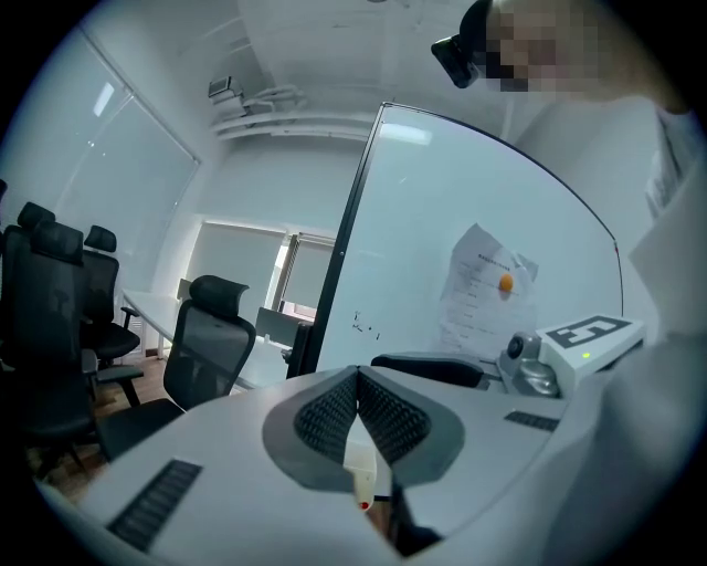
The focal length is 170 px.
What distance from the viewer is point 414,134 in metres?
0.286

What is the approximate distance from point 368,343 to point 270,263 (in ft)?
5.078

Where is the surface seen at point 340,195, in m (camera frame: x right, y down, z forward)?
(-0.121, -0.808, 1.435)

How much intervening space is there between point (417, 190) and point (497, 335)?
280 mm

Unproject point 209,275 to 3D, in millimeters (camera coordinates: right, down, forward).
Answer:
(-737, -34, 695)

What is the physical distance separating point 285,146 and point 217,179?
0.961 meters

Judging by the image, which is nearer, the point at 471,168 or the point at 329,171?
the point at 471,168

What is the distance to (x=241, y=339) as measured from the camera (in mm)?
604

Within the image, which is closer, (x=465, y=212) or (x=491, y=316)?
(x=491, y=316)

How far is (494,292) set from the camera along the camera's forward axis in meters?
0.227

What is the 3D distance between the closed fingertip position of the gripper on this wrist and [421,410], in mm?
60

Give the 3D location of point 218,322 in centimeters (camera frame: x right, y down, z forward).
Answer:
(-62.0, 18.2, 62.9)

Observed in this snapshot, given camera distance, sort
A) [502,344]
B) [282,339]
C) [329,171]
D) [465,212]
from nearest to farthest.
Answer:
1. [502,344]
2. [465,212]
3. [282,339]
4. [329,171]

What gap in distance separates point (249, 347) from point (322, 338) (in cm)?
56.3

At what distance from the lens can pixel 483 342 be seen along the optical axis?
21.5cm

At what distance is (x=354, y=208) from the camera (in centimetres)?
25.8

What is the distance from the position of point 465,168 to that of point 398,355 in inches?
14.95

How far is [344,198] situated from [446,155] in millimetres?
1291

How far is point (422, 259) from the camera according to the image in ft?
0.790

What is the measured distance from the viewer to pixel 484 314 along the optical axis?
0.222 metres

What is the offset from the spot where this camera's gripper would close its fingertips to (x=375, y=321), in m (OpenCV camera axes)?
(0.022, 0.001, 0.120)

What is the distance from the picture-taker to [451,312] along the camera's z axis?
0.225 m

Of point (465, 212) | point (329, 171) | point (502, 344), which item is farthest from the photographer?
point (329, 171)

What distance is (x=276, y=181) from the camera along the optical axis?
1.489 m

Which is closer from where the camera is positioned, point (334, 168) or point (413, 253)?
point (413, 253)

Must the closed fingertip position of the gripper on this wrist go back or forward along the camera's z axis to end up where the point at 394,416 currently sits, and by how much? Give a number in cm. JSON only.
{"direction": "back", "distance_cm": 4.5}

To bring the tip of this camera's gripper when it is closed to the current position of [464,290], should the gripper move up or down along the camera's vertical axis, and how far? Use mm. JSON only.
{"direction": "up", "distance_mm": 42}
